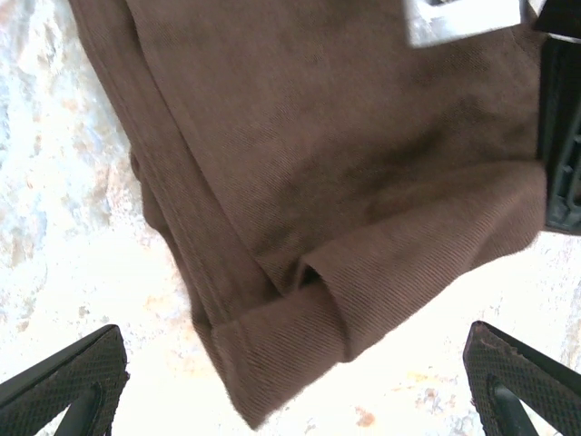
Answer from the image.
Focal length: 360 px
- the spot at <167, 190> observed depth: 20 cm
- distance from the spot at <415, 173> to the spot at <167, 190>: 14 cm
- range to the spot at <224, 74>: 21 cm
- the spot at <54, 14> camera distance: 21 cm
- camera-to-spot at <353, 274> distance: 14 cm
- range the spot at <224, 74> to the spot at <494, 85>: 17 cm
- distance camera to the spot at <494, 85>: 22 cm
